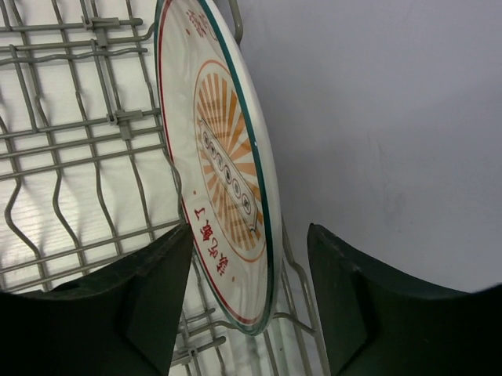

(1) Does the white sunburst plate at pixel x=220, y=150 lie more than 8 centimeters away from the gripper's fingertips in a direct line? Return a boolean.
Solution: false
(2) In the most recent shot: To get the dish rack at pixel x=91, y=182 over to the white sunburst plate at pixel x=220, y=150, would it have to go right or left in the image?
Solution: right
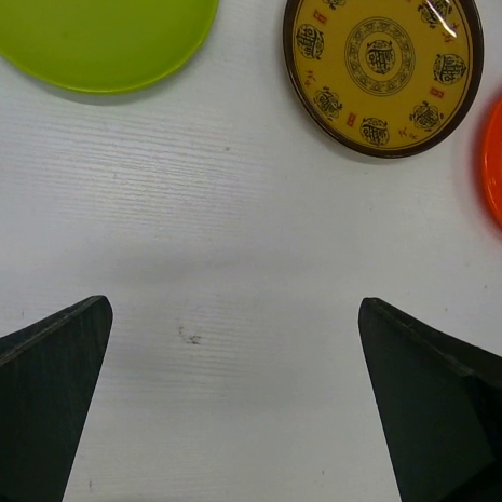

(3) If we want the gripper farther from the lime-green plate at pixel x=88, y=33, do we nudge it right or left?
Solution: right
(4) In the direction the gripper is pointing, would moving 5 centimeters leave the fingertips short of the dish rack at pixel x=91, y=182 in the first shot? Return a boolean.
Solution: true
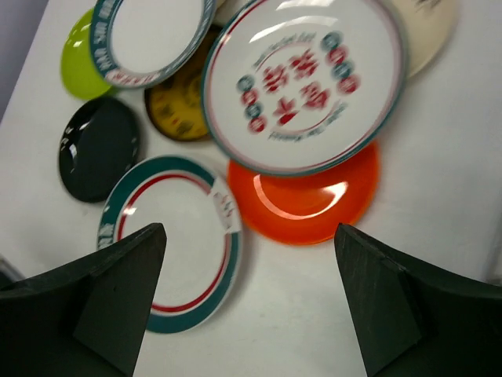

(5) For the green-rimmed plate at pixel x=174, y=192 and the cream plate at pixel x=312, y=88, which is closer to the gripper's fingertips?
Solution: the cream plate
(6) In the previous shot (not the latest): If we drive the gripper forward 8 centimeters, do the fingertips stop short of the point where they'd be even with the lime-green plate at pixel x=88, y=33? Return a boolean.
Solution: true
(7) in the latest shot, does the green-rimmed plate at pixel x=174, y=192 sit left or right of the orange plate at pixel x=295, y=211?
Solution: left
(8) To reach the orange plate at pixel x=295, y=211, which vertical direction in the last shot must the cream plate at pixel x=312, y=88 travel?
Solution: down
